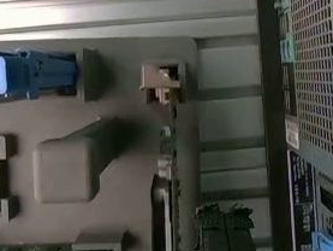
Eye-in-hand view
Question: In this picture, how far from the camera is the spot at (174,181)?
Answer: 310 millimetres.

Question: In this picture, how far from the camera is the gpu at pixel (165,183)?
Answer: 305 millimetres.

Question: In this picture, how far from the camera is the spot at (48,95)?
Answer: 305 millimetres.

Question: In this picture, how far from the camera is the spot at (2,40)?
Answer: 367 millimetres.

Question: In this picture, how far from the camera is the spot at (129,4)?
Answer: 360 millimetres.

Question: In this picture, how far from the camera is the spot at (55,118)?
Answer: 373 millimetres.

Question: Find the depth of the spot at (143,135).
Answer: 369 millimetres.

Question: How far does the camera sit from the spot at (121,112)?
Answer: 368 millimetres.

